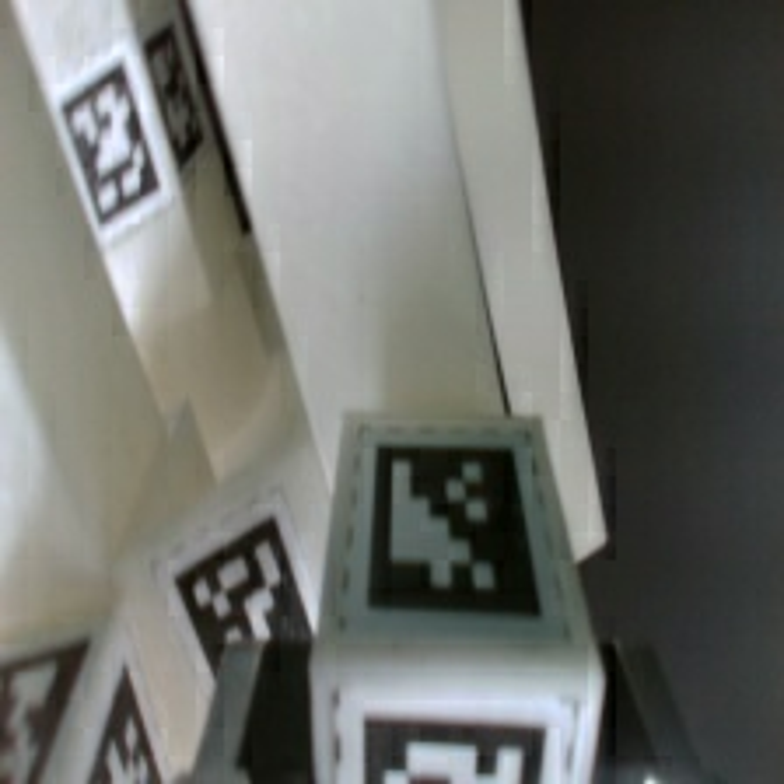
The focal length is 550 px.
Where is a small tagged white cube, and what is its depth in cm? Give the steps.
Location: (456, 642)
Edges: (323, 600), (582, 600)
Size in the image = 582 − 323 = 259 px
True size ≈ 3.0 cm
Depth = focal length × true size ÷ size in the image = 550 × 3.0 ÷ 259 = 6.4 cm
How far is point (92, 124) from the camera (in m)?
0.150
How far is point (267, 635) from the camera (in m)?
0.101
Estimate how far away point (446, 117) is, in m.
0.079
